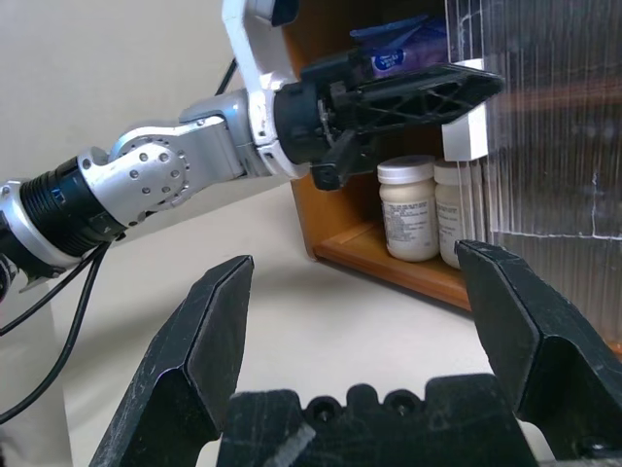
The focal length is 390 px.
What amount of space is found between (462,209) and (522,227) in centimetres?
4.3

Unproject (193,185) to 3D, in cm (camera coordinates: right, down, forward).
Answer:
(-7.4, -3.0, 24.9)

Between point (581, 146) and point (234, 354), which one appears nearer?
point (234, 354)

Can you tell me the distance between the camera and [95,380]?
0.969 ft

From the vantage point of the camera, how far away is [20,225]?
227mm

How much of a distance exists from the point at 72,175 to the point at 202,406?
21.2cm

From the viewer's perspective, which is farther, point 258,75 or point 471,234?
point 471,234

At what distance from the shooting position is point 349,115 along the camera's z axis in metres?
0.21

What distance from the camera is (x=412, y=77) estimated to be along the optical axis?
197 mm

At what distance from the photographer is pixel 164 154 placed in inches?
9.18

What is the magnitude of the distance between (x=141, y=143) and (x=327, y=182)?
0.404 feet

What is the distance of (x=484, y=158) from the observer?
0.25 metres

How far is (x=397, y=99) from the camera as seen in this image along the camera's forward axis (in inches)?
7.76

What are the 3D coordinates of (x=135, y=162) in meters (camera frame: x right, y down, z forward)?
(-0.104, -0.042, 0.229)

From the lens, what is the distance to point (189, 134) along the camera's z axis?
0.23 metres

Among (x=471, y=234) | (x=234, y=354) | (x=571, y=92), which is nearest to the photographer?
(x=234, y=354)

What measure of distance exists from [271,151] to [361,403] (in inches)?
7.01

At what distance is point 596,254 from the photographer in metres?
0.22

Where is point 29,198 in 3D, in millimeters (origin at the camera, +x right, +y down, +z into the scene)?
(-170, -20, 231)

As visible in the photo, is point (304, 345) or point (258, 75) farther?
point (304, 345)

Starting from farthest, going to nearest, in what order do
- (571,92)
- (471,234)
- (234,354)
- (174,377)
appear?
(471,234), (571,92), (234,354), (174,377)

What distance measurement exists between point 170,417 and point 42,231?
0.718ft

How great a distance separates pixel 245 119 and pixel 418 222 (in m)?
0.19
